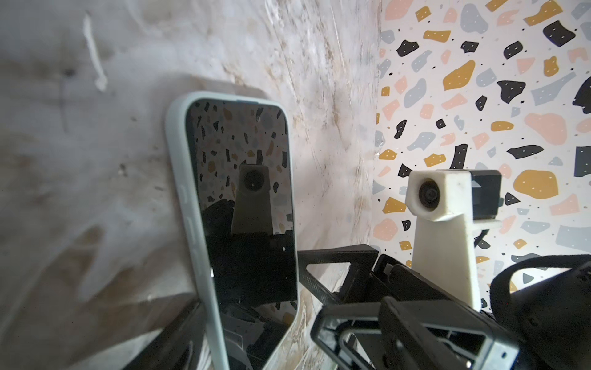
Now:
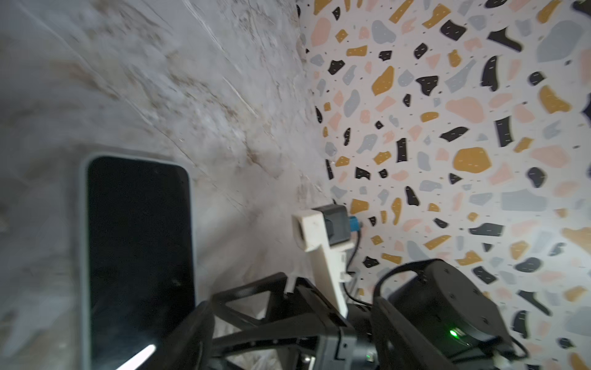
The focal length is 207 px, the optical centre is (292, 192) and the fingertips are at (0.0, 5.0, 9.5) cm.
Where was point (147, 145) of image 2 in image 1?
[265, 49]
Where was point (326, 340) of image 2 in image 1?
[492, 344]
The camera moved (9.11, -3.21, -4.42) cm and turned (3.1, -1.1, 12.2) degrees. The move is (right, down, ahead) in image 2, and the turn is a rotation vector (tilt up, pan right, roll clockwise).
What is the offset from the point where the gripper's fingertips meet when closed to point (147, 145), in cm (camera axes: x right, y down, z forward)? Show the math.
Same point in image 1: (265, 49)
Lens distortion: small
With the camera's turn undone = (265, 49) rotated by (-3.1, 1.1, -12.2) degrees = (243, 73)
Shift in x = 243 - 147 = 96 px
Pixels from centre = 243 - 292 = -49 px
Depth = (focal length * move right - pixels from centre * move ahead) / shift = (207 * 9.11 - (-49) * (-4.42)) / 96 = (1885.77 - 216.58) / 96 = 1669.19 / 96 = 17.4 cm
Right of the camera ~ -12.1 cm
Down from the camera ~ -3.6 cm
Offset = (right, down, depth) - fingertips = (-12.1, -3.6, 17.4) - (0.0, 5.0, 9.5) = (-12.1, -8.6, 7.9) cm
Is that point where the fingertips would close? no
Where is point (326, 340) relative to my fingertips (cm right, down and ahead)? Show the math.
Same point in image 1: (492, 344)
Lens distortion: small
With the camera's turn undone = (492, 344) rotated by (-3.1, 1.1, -12.2) degrees = (538, 316)
Shift in x = 538 - 326 = 212 px
Pixels from centre = 538 - 292 = 246 px
Depth = (focal length * move right - pixels from centre * move ahead) / shift = (207 * 9.11 - 246 * (-4.42)) / 212 = (1885.77 - (-1087.32)) / 212 = 2973.09 / 212 = 14.0 cm
Right of the camera ~ 2.3 cm
Down from the camera ~ 9.3 cm
Offset = (right, down, depth) - fingertips = (2.3, 9.3, 14.0) - (0.0, 5.0, 9.5) = (2.3, 4.3, 4.5) cm
Is that point where the fingertips would close? no
